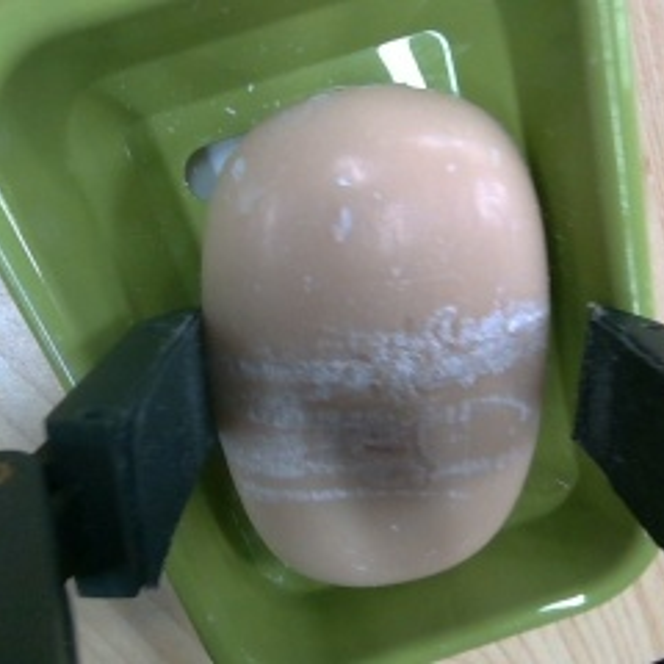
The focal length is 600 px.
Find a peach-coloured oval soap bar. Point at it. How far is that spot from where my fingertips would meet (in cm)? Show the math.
Where the fingertips would meet: pixel (408, 377), depth: about 11.2 cm
Peach-coloured oval soap bar: pixel (377, 286), depth: about 7.6 cm
Forward = object depth - fingertip depth = 7.6 - 11.2 = -3.6 cm
Right of the fingertips: about -0.7 cm
Down from the fingertips: about -1.4 cm
Straight-line distance = sqrt(forward^2 + right^2 + down^2) = sqrt((-3.6)^2 + (-0.7)^2 + (-1.4)^2) = 3.9 cm
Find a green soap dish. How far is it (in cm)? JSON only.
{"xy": [100, 87], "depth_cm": 9.6}
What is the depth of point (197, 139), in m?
0.108
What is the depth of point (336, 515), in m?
0.088
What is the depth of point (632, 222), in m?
0.092
